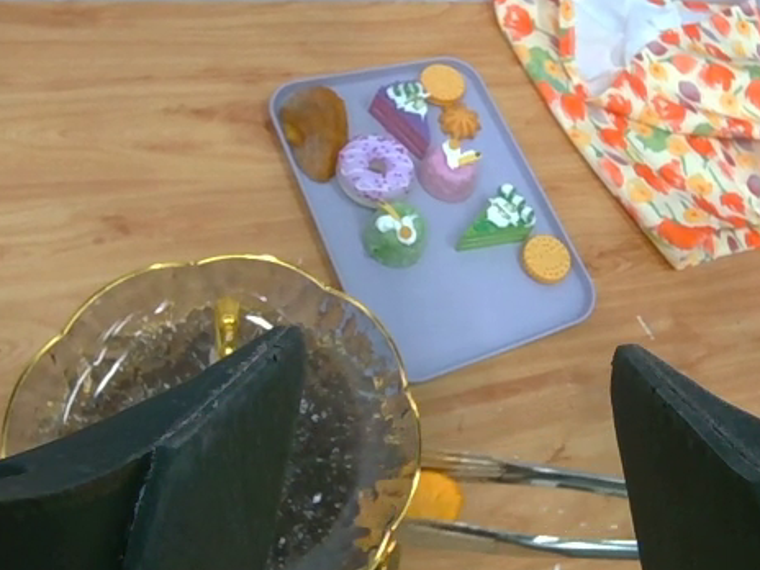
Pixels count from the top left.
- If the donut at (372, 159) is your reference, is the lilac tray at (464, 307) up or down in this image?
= down
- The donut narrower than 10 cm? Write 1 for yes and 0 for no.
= 1
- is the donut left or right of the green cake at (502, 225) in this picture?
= left
